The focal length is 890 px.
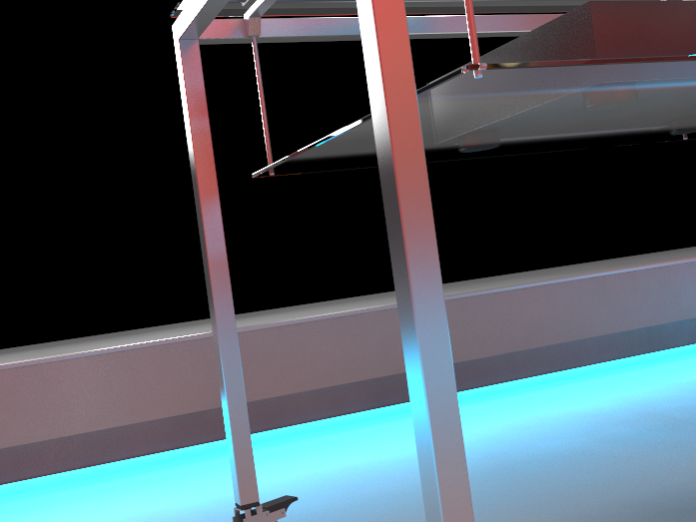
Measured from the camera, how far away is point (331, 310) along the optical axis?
6.81ft

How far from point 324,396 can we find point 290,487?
64 cm

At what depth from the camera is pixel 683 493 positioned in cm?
115

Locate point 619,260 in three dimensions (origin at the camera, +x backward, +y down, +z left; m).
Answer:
(-2.98, 0.00, -0.91)

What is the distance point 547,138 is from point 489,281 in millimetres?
1460

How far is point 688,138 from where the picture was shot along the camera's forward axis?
138 centimetres

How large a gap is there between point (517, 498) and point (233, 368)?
17.5 inches

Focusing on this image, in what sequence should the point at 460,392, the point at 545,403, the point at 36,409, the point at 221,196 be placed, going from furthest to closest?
the point at 221,196
the point at 460,392
the point at 545,403
the point at 36,409

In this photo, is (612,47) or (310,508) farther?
(310,508)

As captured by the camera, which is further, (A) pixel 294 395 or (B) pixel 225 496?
(A) pixel 294 395

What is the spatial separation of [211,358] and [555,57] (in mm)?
1073

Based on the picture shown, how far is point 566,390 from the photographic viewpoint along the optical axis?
6.67ft

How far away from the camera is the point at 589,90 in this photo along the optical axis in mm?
796

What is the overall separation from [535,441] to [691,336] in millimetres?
1180

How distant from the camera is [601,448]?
1.44 meters

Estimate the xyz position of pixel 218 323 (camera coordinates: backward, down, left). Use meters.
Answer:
(-1.08, 0.08, 0.16)

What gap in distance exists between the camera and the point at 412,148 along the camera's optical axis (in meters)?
0.60

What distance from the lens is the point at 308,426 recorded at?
2.01 meters

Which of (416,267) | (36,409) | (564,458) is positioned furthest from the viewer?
(36,409)

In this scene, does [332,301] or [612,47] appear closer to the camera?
[612,47]

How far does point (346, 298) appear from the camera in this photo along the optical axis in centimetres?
273

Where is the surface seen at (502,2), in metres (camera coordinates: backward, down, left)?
(-1.24, -0.36, -0.22)
